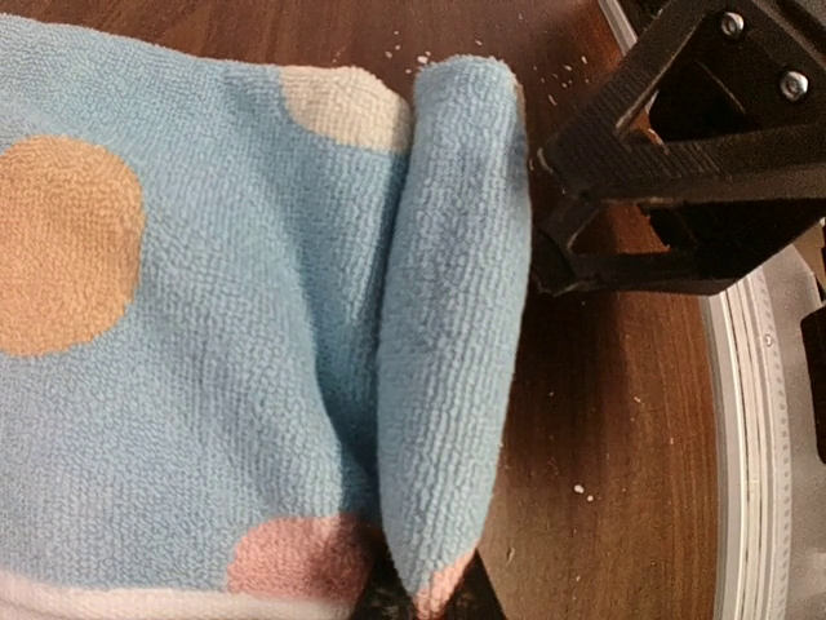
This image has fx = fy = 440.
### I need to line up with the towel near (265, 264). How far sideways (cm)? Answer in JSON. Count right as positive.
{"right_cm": -3.2}

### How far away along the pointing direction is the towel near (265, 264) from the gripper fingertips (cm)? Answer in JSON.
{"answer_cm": 1.5}

